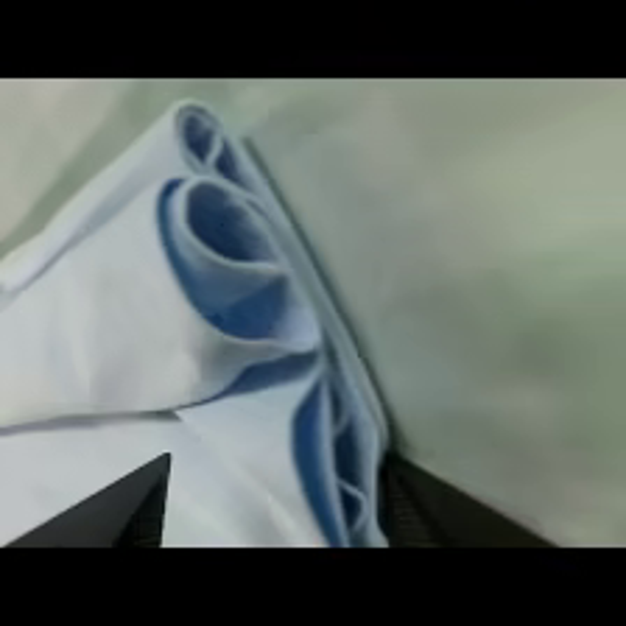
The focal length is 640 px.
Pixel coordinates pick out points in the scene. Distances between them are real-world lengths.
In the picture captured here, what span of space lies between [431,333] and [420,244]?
0.81 inches

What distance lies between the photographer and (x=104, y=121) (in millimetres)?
182

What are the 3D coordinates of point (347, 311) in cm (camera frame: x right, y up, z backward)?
(1.8, 0.9, -15.4)

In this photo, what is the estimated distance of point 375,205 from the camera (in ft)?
0.438

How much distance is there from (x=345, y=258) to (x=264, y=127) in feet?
0.116

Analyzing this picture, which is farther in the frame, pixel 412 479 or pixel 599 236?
pixel 412 479

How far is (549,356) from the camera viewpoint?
12.5 cm

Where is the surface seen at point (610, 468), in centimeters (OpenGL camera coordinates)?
(6.5, -2.3, -12.4)

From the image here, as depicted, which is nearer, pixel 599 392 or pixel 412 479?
pixel 599 392

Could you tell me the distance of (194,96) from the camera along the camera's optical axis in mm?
156

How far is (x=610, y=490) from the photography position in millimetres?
128

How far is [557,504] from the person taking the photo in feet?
0.443

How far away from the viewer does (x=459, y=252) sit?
124mm

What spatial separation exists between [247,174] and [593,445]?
0.096 m

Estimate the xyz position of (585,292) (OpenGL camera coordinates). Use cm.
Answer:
(5.5, 1.0, -11.2)

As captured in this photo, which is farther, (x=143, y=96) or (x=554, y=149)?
(x=143, y=96)

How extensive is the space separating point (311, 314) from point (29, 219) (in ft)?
0.433

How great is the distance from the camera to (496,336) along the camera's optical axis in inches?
5.08

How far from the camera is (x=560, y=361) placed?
0.123m

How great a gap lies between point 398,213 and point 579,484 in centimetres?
6.7
